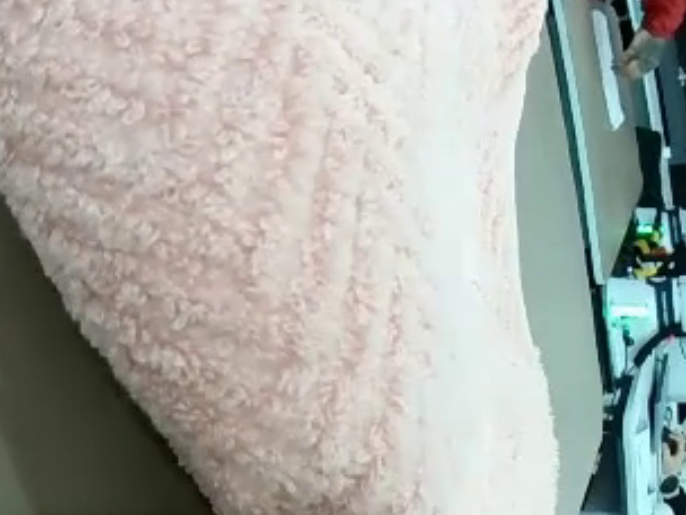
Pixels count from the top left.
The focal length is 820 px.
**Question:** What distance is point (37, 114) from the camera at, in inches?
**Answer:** 4.3in.

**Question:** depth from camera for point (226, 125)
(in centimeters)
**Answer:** 11.2cm.

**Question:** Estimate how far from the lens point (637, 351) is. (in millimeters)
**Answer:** 1639mm.

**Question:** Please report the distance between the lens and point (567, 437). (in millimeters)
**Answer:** 583mm.

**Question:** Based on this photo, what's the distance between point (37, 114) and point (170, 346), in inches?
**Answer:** 1.5in.

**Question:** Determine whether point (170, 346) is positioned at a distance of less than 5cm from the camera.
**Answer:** No.

